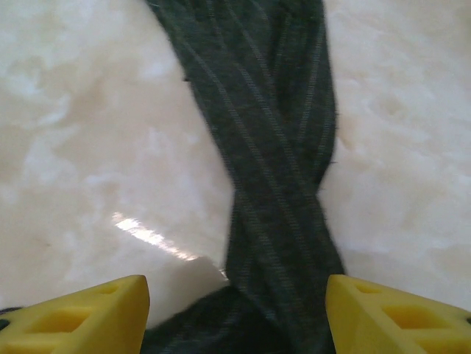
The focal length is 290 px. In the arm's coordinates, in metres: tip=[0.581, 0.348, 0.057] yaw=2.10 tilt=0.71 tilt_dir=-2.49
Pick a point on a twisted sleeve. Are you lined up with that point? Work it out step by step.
Twisted sleeve: at (271, 162)
Going straight down, the gripper lands at: (245, 280)
Offset right in the picture ≈ 0.013 m
Offset up in the picture ≈ 0.052 m
Picture right, in the arm's axes = (cos(yaw), sin(yaw)) = (cos(2.10), sin(2.10)) = (-0.505, 0.863)
Picture up, in the arm's axes = (-sin(yaw), cos(yaw)) = (-0.863, -0.505)
Move = offset right * picture right + offset up * picture up = 0.013 * (-0.505, 0.863) + 0.052 * (-0.863, -0.505) = (-0.051, -0.015) m
New position = tip + move = (0.581, 0.348) + (-0.051, -0.015) = (0.530, 0.333) m
Distance to move = sqrt((-0.051)^2 + (-0.015)^2) = 0.053 m
Lined up (within 0.02 m)? 0.053 >= 0.02, so no
